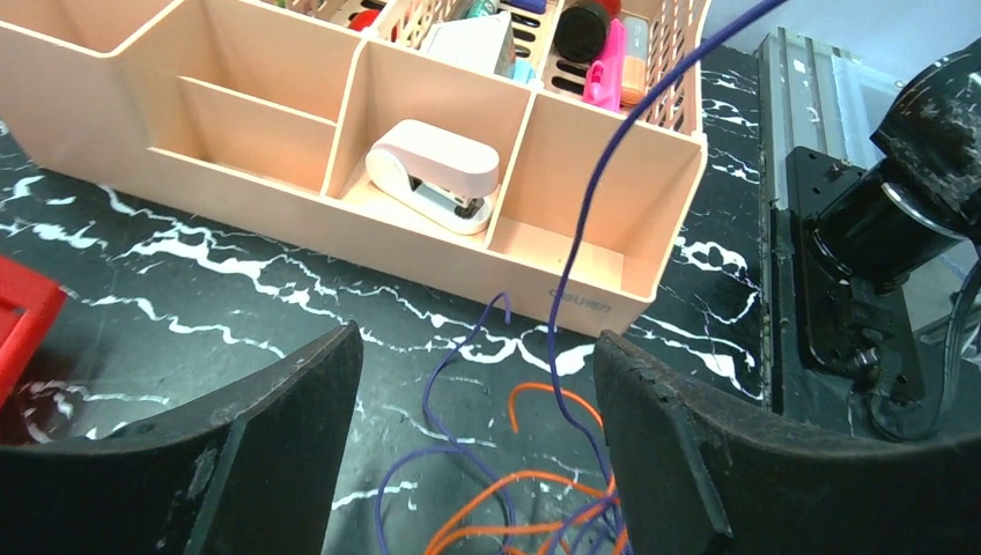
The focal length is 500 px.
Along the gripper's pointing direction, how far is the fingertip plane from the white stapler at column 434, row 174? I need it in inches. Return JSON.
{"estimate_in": 4.2}
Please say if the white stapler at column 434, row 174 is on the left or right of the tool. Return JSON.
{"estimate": "left"}
